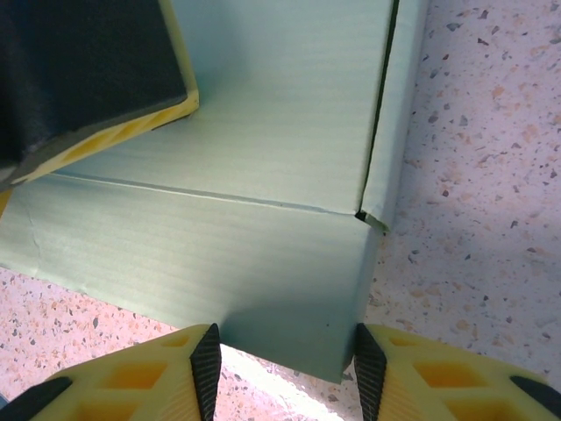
the surface at [503, 82] compared to the surface at [286, 249], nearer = surface at [286, 249]
the surface at [465, 138] camera depth (mm) = 115
distance between the surface at [465, 138] and the surface at [447, 168] (mm) = 12
